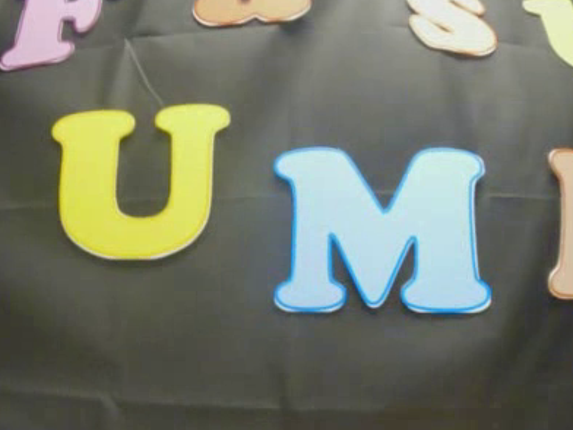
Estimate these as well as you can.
Which is at less depth: pixel (494, 338) or pixel (107, 38)?
A. pixel (107, 38)
B. pixel (494, 338)

B

Which is closer: pixel (82, 144), pixel (467, 417)?
A. pixel (82, 144)
B. pixel (467, 417)

B

When you look at this picture and think about how far things are from the camera, which would you say is nearer, pixel (424, 389) or pixel (252, 63)?
A. pixel (424, 389)
B. pixel (252, 63)

A

Work out how far pixel (467, 417) is from pixel (82, 144).
A. 1.04 meters
B. 1.90 meters
C. 0.57 meters

A

In three-dimensional space, how far apart are pixel (494, 338) and pixel (107, 38)?
A. 1.16 meters
B. 2.51 meters

A

how far apart pixel (252, 63) and pixel (44, 221)
A. 0.30 meters
B. 0.60 meters
C. 0.15 meters

B

Find the depth of pixel (44, 221).
A. 0.19 meters
B. 0.41 meters
C. 0.90 meters

C

